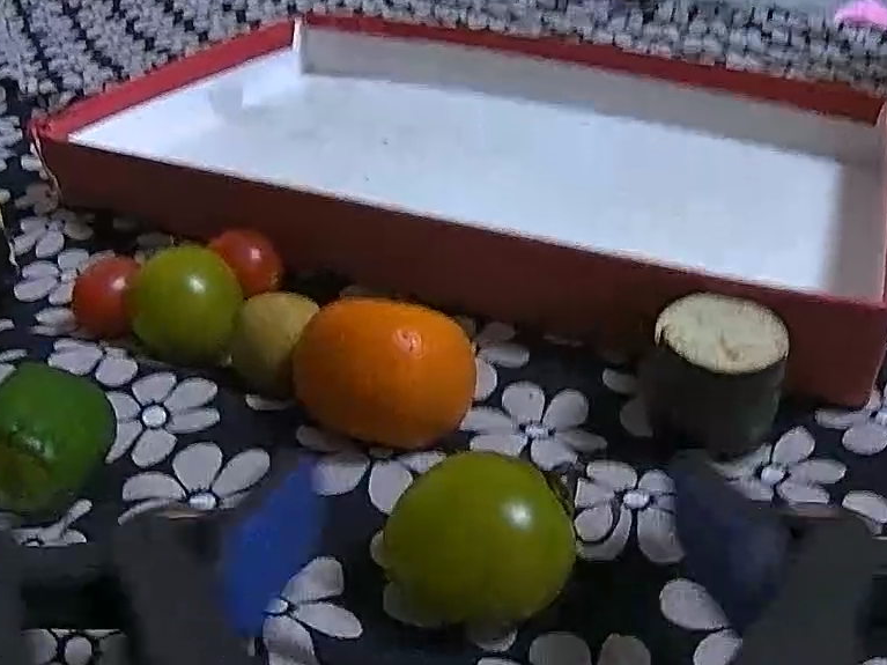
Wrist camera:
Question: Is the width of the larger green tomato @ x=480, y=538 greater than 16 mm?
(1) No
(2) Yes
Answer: 2

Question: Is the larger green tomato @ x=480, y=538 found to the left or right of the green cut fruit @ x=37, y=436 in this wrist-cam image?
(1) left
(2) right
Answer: 2

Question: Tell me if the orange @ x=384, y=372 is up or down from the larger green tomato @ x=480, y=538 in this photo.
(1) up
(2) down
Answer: 1

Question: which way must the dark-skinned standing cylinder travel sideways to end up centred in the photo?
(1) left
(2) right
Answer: 1

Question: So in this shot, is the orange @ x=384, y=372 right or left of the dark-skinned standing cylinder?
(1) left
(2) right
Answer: 1

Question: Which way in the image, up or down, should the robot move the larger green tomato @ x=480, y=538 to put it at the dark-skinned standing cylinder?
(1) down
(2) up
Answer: 2

